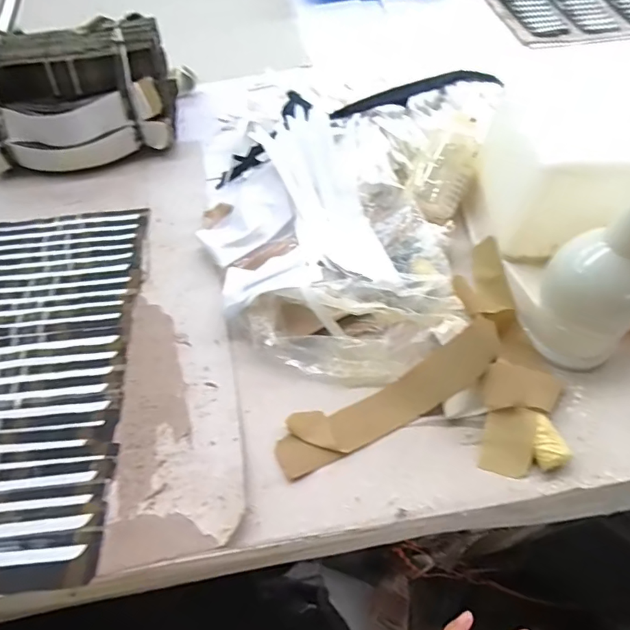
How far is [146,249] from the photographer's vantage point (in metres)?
0.572

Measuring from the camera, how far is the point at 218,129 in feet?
2.342

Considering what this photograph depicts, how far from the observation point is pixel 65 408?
17.48 inches

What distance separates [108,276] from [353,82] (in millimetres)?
426

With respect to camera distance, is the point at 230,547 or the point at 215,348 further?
the point at 215,348

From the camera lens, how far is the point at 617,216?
0.384 metres

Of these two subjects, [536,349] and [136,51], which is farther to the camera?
[136,51]

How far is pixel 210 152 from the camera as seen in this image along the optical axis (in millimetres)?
684

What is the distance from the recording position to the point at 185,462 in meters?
0.416

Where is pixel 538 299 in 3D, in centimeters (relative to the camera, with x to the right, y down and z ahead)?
(21.1, -1.4, 45.9)

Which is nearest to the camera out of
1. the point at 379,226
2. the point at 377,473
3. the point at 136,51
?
the point at 377,473

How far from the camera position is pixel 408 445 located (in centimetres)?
42.6

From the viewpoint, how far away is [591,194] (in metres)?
0.390

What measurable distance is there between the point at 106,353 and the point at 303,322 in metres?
0.201

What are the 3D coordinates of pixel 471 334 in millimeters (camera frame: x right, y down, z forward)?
(140, 18, 432)

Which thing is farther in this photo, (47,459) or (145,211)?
(145,211)

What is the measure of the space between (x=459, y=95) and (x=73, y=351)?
0.547 m

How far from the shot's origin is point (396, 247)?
53.7 cm

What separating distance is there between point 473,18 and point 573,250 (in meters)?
0.641

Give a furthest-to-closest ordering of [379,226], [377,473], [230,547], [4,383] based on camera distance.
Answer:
[379,226], [4,383], [377,473], [230,547]

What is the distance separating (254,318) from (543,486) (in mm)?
295

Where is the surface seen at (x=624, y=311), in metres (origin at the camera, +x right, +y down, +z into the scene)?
(0.266, -0.003, 0.418)

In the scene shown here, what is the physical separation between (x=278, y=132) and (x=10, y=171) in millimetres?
373
